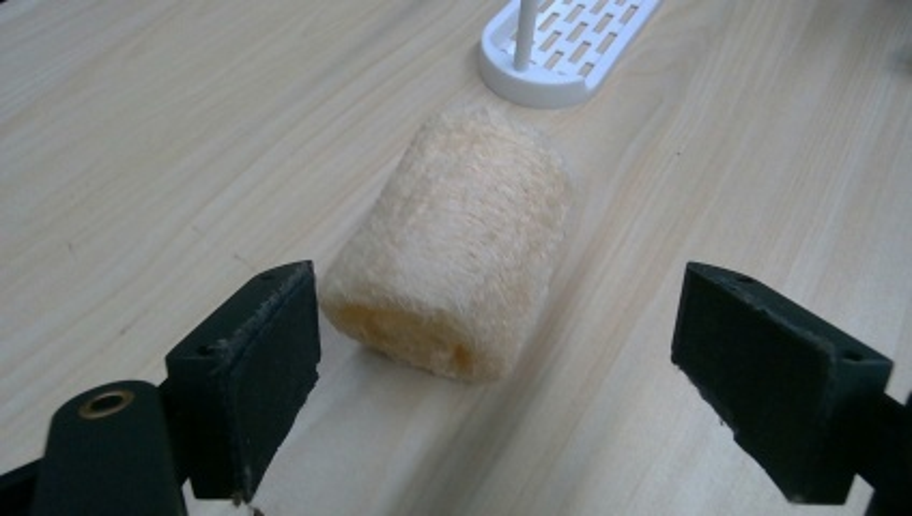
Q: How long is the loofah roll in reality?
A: 8.3 centimetres.
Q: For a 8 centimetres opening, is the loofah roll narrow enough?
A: Yes.
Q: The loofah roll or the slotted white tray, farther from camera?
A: The slotted white tray.
